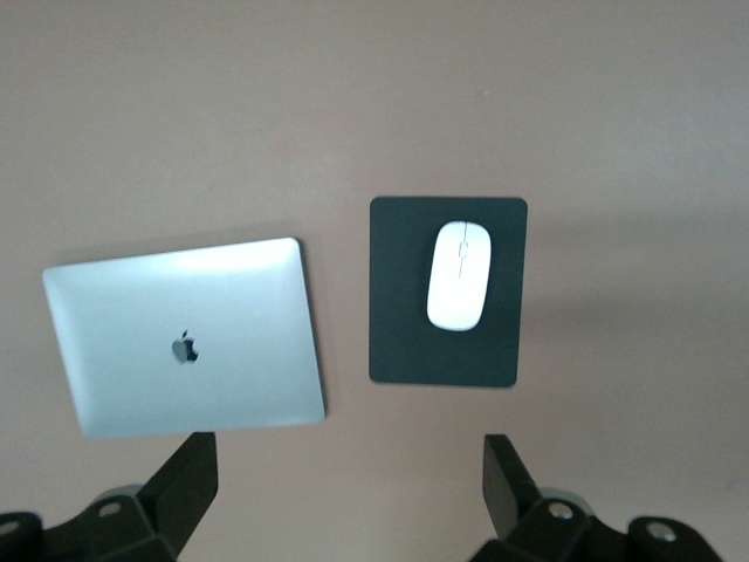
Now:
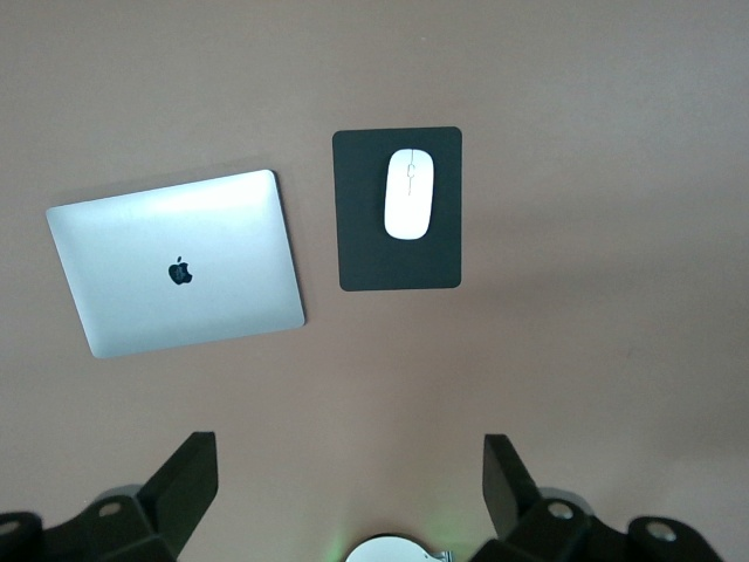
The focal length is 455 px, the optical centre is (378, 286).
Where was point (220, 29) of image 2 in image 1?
[248, 76]
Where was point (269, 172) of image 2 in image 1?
[294, 241]
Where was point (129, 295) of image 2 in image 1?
[127, 370]
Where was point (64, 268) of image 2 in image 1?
[59, 335]
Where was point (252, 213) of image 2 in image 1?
[271, 287]
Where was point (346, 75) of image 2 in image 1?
[391, 132]
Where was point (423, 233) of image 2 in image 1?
[473, 322]
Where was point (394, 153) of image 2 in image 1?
[444, 226]
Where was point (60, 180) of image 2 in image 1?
[61, 238]
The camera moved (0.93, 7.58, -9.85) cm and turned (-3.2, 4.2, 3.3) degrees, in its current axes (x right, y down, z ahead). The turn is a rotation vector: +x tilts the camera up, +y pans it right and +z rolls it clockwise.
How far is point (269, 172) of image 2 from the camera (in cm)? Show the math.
Same point in image 1: (294, 241)
Lens distortion: small
With the camera's turn undone = (294, 241) rotated by (3.2, -4.2, -3.3) degrees = (255, 220)
Disparity in y = 220 - 172 = 48 px
Pixels from centre = 220 - 286 = -66 px
Depth = (focal length · move down - pixels from centre · move ahead) / disparity = (455 · 7.58 - (-66) · (-9.85)) / 48 = (3448.9 - 650.1) / 48 = 2798.8 / 48 = 58.3 cm
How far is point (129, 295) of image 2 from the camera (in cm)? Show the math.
Same point in image 1: (127, 370)
Lens distortion: small
With the camera's turn undone = (127, 370) rotated by (3.2, -4.2, -3.3) degrees = (89, 363)
Disparity in y = 363 - 295 = 68 px
Pixels from centre = 363 - 286 = 77 px
Depth = (focal length · move down - pixels from centre · move ahead) / disparity = (455 · 7.58 - 77 · (-9.85)) / 68 = (3448.9 - (-758.45)) / 68 = 4207.35 / 68 = 61.9 cm
